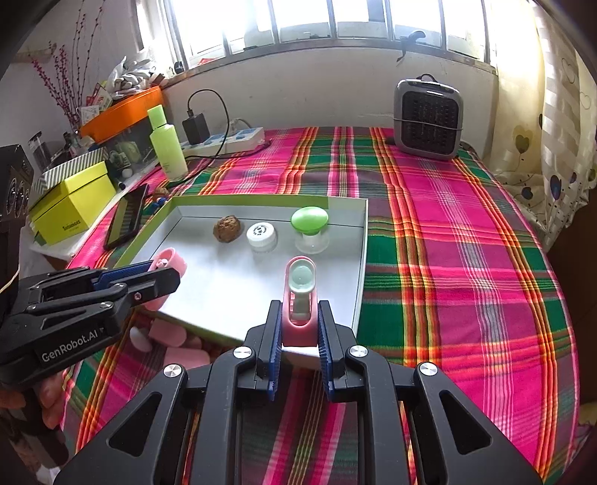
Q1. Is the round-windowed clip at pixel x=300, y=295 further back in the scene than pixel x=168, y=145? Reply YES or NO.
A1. NO

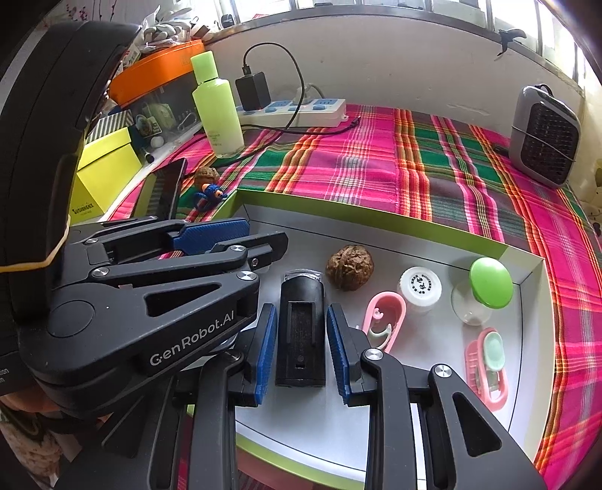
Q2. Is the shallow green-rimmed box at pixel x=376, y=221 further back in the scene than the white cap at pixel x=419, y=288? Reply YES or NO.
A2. YES

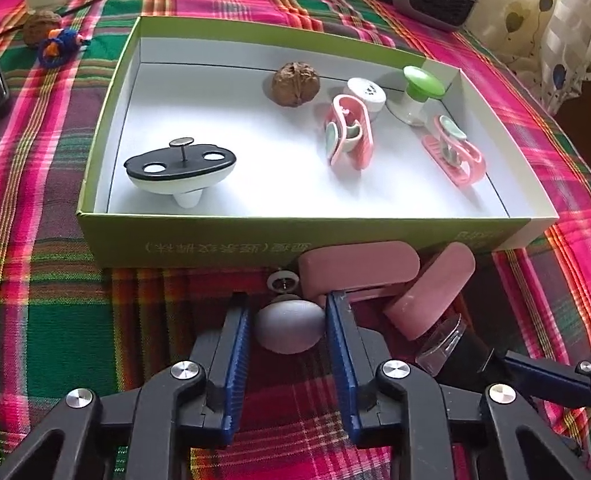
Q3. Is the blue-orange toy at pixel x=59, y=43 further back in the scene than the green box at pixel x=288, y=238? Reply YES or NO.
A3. YES

